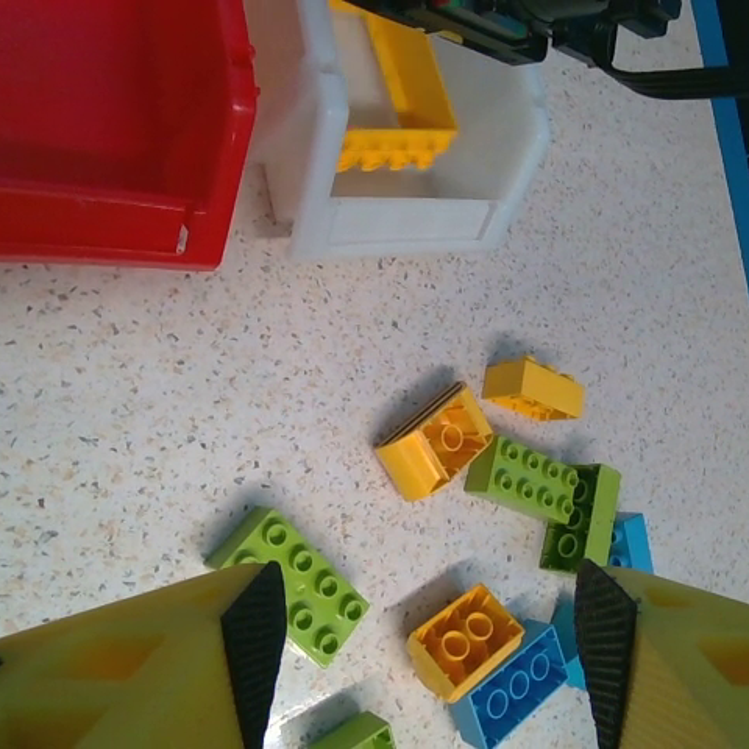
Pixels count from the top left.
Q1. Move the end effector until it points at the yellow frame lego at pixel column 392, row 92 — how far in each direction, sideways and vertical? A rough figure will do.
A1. left 1 inch, up 2 inches

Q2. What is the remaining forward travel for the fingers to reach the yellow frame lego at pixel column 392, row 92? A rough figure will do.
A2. 11 inches

